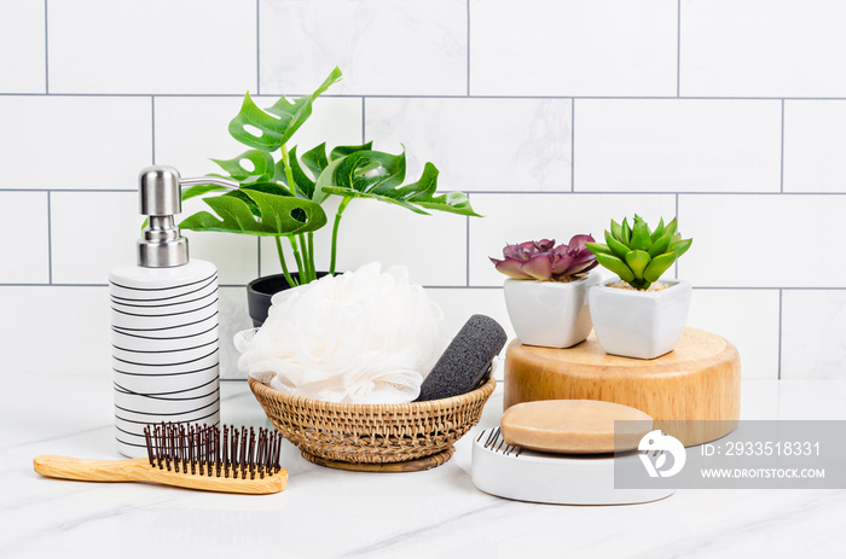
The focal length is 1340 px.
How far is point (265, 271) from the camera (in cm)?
114.0
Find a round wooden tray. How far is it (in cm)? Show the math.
Position in the image: (637, 382)
Opposite edges: (506, 370), (739, 391)
Apparent size = sqrt((739 - 506)**2 + (391 - 370)**2) = 234 px
Real size ~ 16.6 cm
Distance = focal length * real size / apparent size = 1340 * 16.6 / 234 = 95.1 cm
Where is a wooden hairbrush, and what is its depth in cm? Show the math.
Position in the image: (187, 461)
Opposite edges: (33, 464), (277, 459)
Apparent size = sqrt((277 - 33)**2 + (464 - 459)**2) = 244 px
Real size ~ 16.4 cm
Distance = focal length * real size / apparent size = 1340 * 16.4 / 244 = 90.1 cm
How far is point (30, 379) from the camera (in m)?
1.146
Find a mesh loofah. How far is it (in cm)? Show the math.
Position in the image: (347, 339)
Opposite edges: (238, 349), (441, 327)
Apparent size = sqrt((441 - 238)**2 + (349 - 327)**2) = 204 px
Real size ~ 13.9 cm
Distance = focal length * real size / apparent size = 1340 * 13.9 / 204 = 91.3 cm
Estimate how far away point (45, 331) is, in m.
1.153
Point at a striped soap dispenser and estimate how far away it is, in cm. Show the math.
Position in the image: (164, 322)
Opposite edges: (145, 455), (167, 168)
Apparent size = sqrt((167 - 145)**2 + (455 - 168)**2) = 288 px
Real size ~ 20.0 cm
Distance = focal length * real size / apparent size = 1340 * 20.0 / 288 = 93.1 cm
